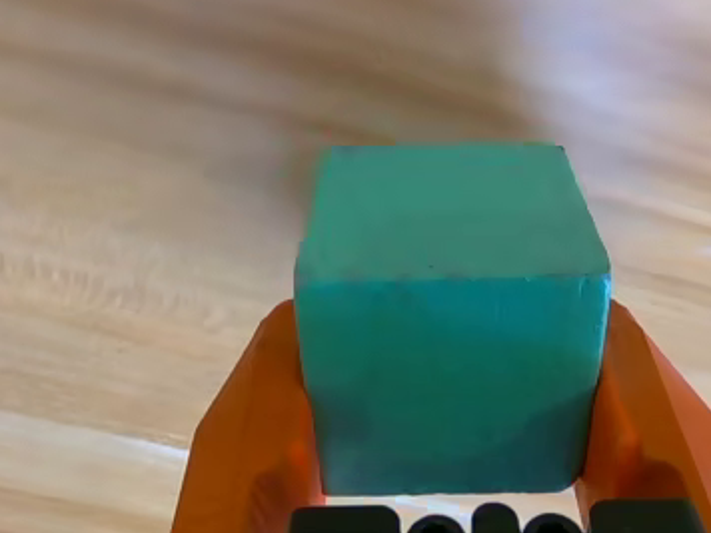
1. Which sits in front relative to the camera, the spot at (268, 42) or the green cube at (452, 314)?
The green cube at (452, 314)
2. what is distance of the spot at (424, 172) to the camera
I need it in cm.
About 12.2 cm
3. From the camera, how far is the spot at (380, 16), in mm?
About 147 mm
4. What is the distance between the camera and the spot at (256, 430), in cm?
About 10.3 cm
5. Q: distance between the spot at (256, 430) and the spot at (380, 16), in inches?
About 3.3 in
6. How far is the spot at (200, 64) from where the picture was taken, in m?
About 0.153 m
